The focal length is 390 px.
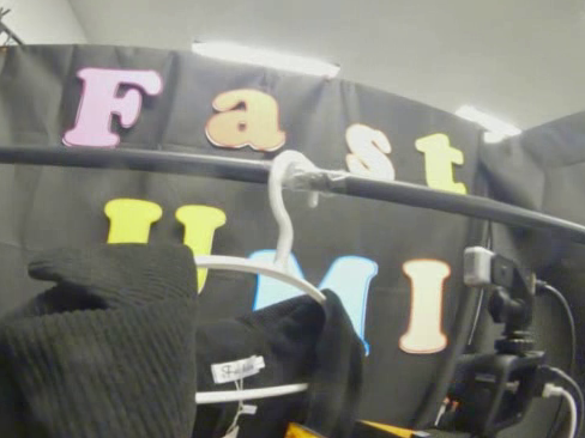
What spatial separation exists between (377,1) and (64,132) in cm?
245.5

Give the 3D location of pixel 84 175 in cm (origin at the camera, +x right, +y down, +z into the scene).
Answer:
(-56.5, -14.9, 94.1)

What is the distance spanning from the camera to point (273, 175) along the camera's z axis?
256 mm

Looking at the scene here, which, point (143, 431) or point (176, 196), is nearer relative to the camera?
point (143, 431)

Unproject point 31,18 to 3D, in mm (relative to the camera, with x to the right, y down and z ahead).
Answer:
(-1460, -1555, 1730)

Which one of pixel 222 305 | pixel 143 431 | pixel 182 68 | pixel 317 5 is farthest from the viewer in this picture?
pixel 317 5

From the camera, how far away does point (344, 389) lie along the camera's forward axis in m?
0.285

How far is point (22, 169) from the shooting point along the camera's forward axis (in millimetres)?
888

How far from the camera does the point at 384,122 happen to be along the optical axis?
118.9 cm

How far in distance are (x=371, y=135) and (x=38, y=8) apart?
233.0 cm

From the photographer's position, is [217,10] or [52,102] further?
[217,10]

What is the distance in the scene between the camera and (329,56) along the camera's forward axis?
10.050ft

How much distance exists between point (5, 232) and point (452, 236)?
1278 millimetres

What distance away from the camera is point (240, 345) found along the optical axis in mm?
281

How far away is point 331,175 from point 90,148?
18.6 centimetres

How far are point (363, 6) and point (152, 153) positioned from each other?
111.95 inches

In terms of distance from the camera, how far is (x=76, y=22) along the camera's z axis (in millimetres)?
2484

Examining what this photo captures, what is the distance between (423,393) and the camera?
0.957m

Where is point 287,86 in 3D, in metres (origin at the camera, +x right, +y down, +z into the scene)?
(0.014, -0.475, 1.179)

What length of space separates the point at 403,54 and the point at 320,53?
0.721 metres

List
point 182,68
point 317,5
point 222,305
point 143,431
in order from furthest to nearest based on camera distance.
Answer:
point 317,5, point 182,68, point 222,305, point 143,431

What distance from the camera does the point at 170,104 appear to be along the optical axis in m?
1.108

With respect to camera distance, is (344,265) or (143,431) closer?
(143,431)
